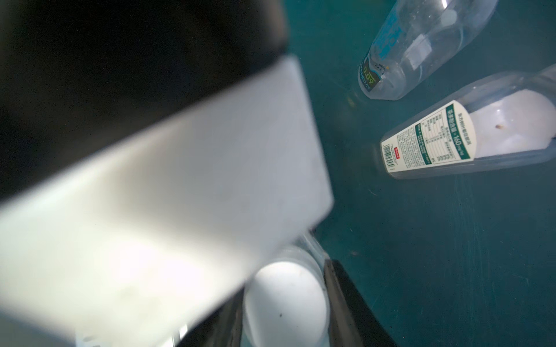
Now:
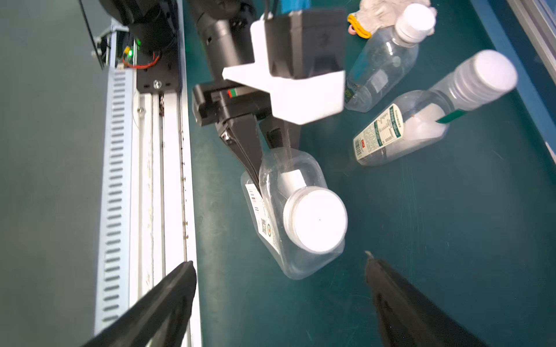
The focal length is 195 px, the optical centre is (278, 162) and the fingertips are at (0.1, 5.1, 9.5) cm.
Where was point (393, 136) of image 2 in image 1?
[455, 156]
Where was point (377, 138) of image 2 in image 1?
[422, 152]
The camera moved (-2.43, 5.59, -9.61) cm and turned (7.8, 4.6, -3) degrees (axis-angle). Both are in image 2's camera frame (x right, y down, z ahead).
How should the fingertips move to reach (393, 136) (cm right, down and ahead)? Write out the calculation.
In image 1: (455, 156)
Lens distortion: small
With the camera's turn undone = (455, 156) rotated by (-7.8, -4.6, 3) degrees = (429, 191)
Parallax in y = 191 - 136 = 55 px
Pixels from centre = 191 - 162 = 29 px
Depth = (focal length × move down - pixels from centre × move ahead) / parallax = (195 × 5.59 - 29 × (-9.61)) / 55 = (1090.05 - (-278.69)) / 55 = 1368.74 / 55 = 24.9 cm
Right of the camera ≈ 14.8 cm
Down from the camera ≈ -3.1 cm
From the fingertips = (right, down, depth) - fingertips = (14.8, -3.1, 24.9) - (0.1, 5.1, 9.5) = (14.7, -8.2, 15.4) cm
Between the fingers? no
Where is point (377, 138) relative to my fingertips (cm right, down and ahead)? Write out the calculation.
In image 1: (422, 152)
Lens distortion: small
With the camera's turn undone = (422, 152) rotated by (-7.8, -4.6, 3) degrees = (399, 185)
Parallax in y = 185 - 138 = 47 px
Pixels from centre = 185 - 162 = 23 px
Depth = (focal length × move down - pixels from centre × move ahead) / parallax = (195 × 5.59 - 23 × (-9.61)) / 47 = (1090.05 - (-221.03)) / 47 = 1311.08 / 47 = 27.9 cm
Right of the camera ≈ 14.2 cm
Down from the camera ≈ -3.2 cm
From the fingertips = (right, down, depth) - fingertips = (14.2, -3.2, 27.9) - (0.1, 5.1, 9.5) = (14.1, -8.3, 18.4) cm
Between the fingers? no
